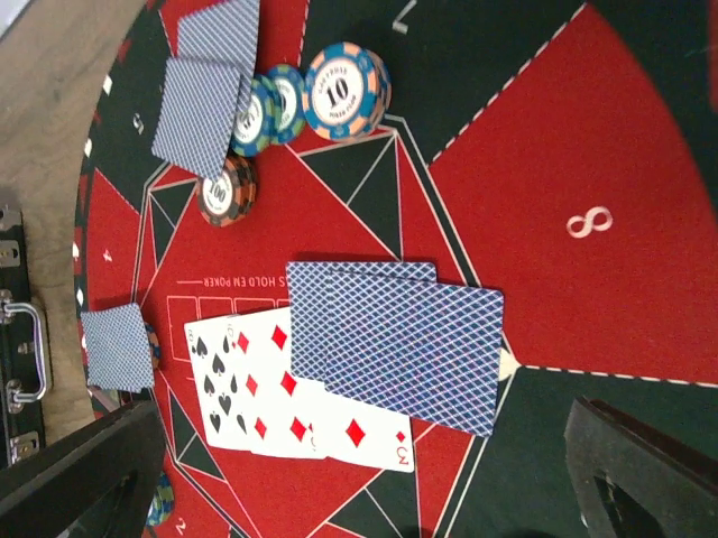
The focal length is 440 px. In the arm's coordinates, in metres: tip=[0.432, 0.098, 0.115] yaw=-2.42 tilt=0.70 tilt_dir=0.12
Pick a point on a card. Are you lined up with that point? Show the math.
Card: at (415, 346)
Where the gripper would land if it went straight down: (503, 342)
Error right in the image ≈ -0.038 m
Error up in the image ≈ -0.007 m
Image right, in the arm's axes = (cos(yaw), sin(yaw)) = (cos(-2.42), sin(-2.42)) = (-0.751, -0.661)
Image up, in the arm's axes = (-sin(yaw), cos(yaw)) = (0.661, -0.751)
Move = error right * image right + error up * image up = -0.038 * (-0.751, -0.661) + (-0.007) * (0.661, -0.751) = (0.024, 0.030) m
Goal = tip + move = (0.432, 0.098) + (0.024, 0.030) = (0.456, 0.128) m
Distance to move = sqrt(0.024^2 + 0.030^2) = 0.038 m
Lined up (within 0.02 m)? 0.038 >= 0.02, so no
